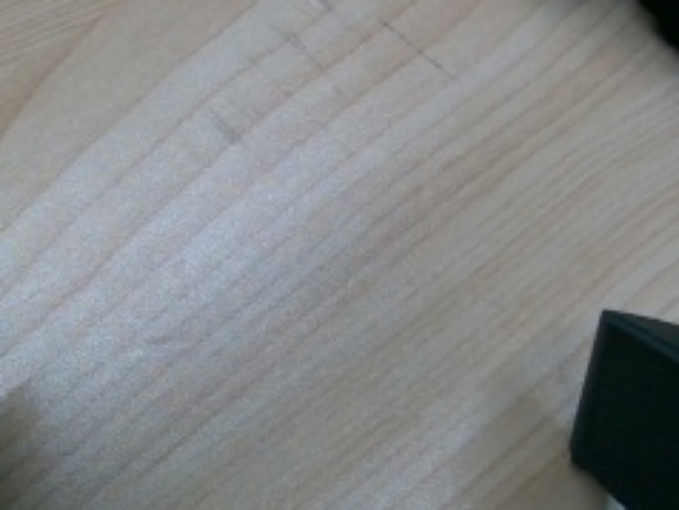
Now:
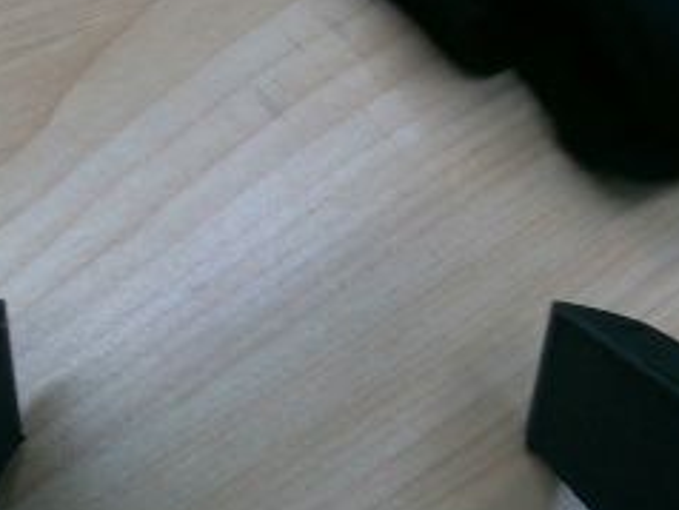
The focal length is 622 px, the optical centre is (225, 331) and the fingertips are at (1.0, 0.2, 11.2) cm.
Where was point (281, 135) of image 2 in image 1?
[240, 162]
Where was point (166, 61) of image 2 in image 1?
[113, 87]
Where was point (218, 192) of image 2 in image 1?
[177, 230]
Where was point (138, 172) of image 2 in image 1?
[89, 213]
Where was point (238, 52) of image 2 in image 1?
[189, 73]
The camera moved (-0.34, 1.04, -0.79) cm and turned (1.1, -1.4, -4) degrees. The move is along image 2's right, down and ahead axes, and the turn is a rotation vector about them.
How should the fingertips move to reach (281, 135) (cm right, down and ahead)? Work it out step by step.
Same point in image 1: (240, 162)
Lens distortion: small
Without the rotation = (240, 162) rotated by (-1.1, 1.4, 4) degrees = (266, 177)
Shift in y = 177 - 135 = 42 px
Pixels from centre = 177 - 331 = -154 px
Depth = (focal length · move down - pixels from centre · move ahead) / shift = (622 · 1.04 - (-154) · (-0.79)) / 42 = (646.88 - 121.66) / 42 = 525.22 / 42 = 12.5 cm
Right of the camera = (x - centre x) · depth / focal length = (281 - 225) · 12.5 / 622 = 1.1 cm
Down from the camera = (y - centre y) · depth / focal length = (135 - 331) · 12.5 / 622 = -3.9 cm
Offset = (right, down, depth) - fingertips = (1.1, -3.9, 12.5) - (1.0, 0.2, 11.2) = (0.1, -4.1, 1.3) cm
Between the fingers? no
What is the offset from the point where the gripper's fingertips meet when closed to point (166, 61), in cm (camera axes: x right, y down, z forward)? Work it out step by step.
Same point in image 1: (113, 87)
Lens distortion: small
Without the rotation = (113, 87) rotated by (-1.1, 1.4, 4) degrees = (146, 95)
Shift in y = 95 - 61 = 34 px
Pixels from centre = 95 - 331 = -236 px
Depth = (focal length · move down - pixels from centre · move ahead) / shift = (622 · 1.04 - (-236) · (-0.79)) / 34 = (646.88 - 186.44) / 34 = 460.44 / 34 = 13.5 cm
Right of the camera = (x - centre x) · depth / focal length = (166 - 225) · 13.5 / 622 = -1.3 cm
Down from the camera = (y - centre y) · depth / focal length = (61 - 331) · 13.5 / 622 = -5.9 cm
Offset = (right, down, depth) - fingertips = (-1.3, -5.9, 13.5) - (1.0, 0.2, 11.2) = (-2.3, -6.1, 2.3) cm
Between the fingers? no
